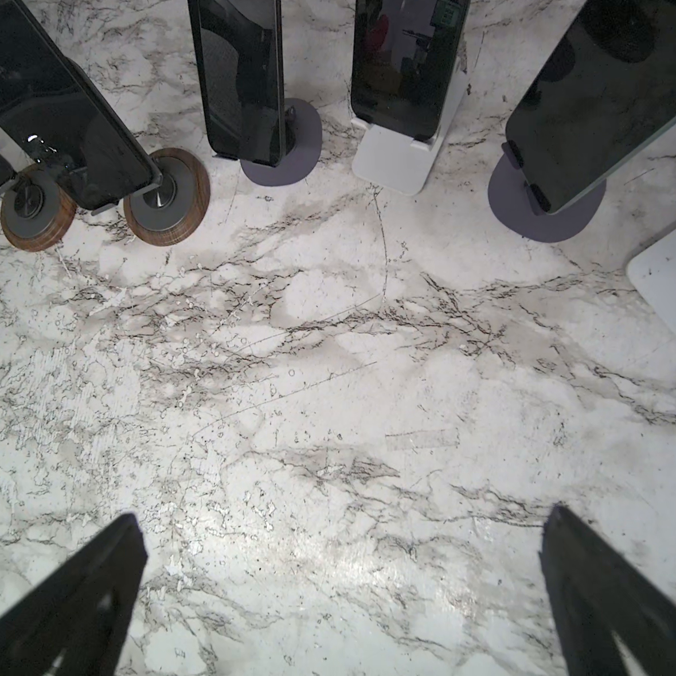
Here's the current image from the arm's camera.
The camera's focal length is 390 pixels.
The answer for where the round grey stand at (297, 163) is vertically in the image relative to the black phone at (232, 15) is down.
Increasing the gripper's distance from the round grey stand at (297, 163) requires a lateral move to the right.
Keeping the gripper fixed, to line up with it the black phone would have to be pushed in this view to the right.
